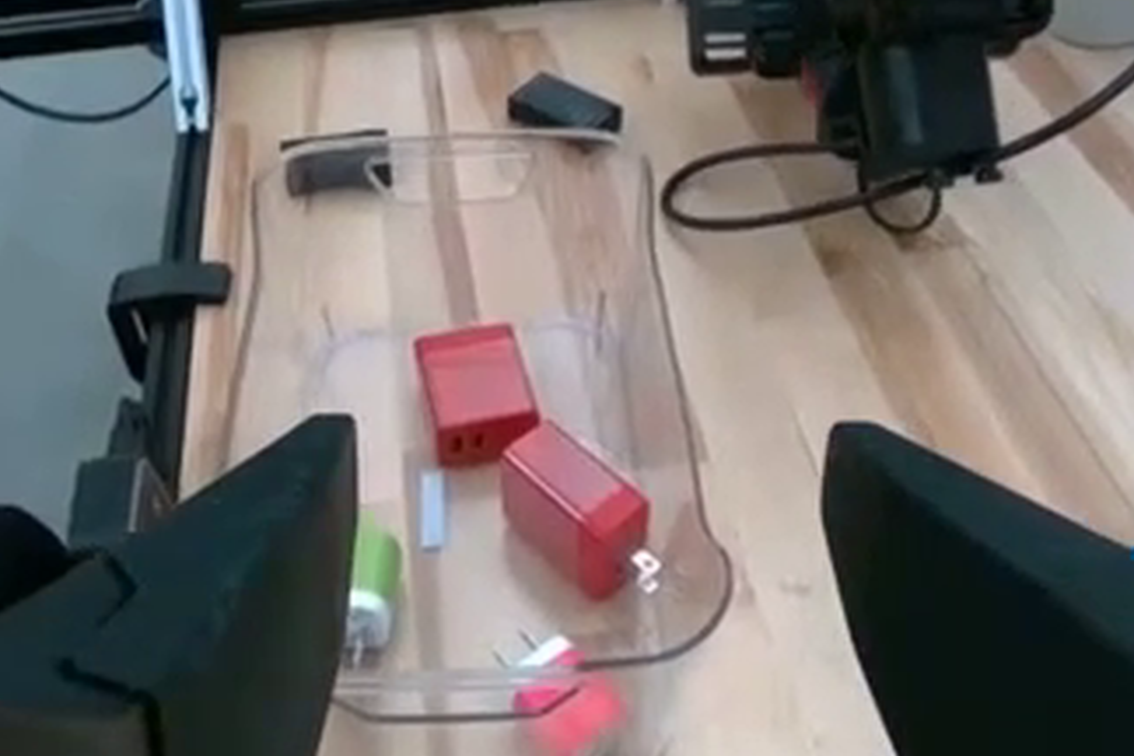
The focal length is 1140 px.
length of the red charger block seen at x=474, y=383 ... 60 mm
true width of the red charger block seen at x=474, y=383 ... 43 mm
viewer distance to the red charger block seen at x=474, y=383 ... 498 mm
